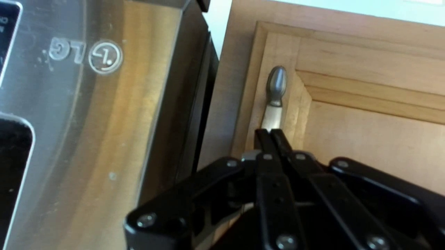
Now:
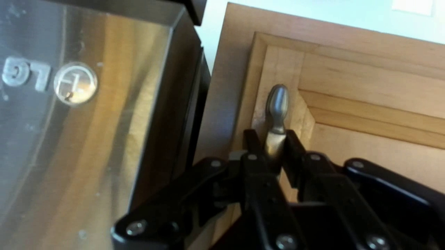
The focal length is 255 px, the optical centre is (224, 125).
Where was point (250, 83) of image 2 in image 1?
[252, 64]
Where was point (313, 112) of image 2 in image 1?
[309, 90]
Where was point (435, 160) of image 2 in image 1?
[425, 134]
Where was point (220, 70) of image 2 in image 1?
[227, 55]
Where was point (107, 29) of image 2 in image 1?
[129, 13]
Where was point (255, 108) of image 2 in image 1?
[257, 88]
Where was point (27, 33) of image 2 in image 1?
[67, 18]
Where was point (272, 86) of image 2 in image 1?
[272, 68]
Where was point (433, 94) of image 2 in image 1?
[422, 72]
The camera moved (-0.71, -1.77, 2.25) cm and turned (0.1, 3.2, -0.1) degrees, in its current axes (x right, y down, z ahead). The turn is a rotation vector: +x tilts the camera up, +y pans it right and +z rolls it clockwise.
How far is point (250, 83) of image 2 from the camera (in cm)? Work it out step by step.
Match in image 1: (252, 64)
Lens distortion: small
Without the rotation = (252, 64) rotated by (-0.1, -3.2, 0.1) degrees = (238, 65)
Shift in y = 65 - 83 = -18 px
Pixels from centre = 65 - 125 = -60 px
Depth = (focal length * move down - pixels from centre * move ahead) / shift = (255 * (-1.77) - (-60) * 2.25) / (-18) = (-451.35 - (-135)) / (-18) = -316.35 / (-18) = 17.6 cm
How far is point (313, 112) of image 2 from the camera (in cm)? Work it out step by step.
Match in image 1: (309, 90)
Lens distortion: small
Without the rotation = (309, 90) rotated by (-0.1, -3.2, 0.1) degrees = (293, 91)
Shift in y = 91 - 112 = -21 px
Pixels from centre = 91 - 125 = -34 px
Depth = (focal length * move down - pixels from centre * move ahead) / shift = (255 * (-1.77) - (-34) * 2.25) / (-21) = (-451.35 - (-76.5)) / (-21) = -374.85 / (-21) = 17.9 cm
